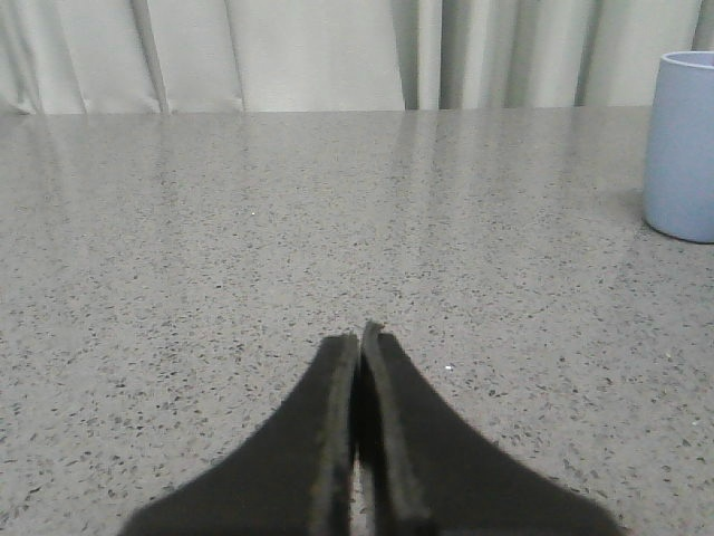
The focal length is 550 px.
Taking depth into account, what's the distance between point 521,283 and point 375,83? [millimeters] Around 422 mm
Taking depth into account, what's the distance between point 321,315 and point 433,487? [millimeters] Around 206 mm
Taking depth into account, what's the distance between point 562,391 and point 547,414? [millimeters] Around 16 mm
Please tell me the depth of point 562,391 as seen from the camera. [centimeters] Around 22 cm
